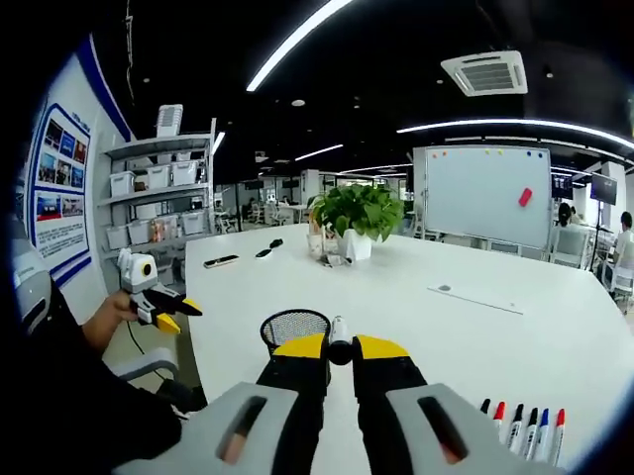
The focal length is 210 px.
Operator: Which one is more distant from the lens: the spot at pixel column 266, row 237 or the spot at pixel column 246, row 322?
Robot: The spot at pixel column 266, row 237.
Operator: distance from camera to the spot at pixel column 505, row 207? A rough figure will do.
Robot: 914 mm.
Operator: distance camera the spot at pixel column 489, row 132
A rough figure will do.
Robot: 3181 mm.
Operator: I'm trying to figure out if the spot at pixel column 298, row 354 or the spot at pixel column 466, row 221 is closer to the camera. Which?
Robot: The spot at pixel column 298, row 354.
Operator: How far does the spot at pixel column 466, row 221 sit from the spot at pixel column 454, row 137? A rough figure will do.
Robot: 4229 mm.
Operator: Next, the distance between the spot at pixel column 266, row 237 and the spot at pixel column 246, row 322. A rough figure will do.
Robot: 1046 mm.
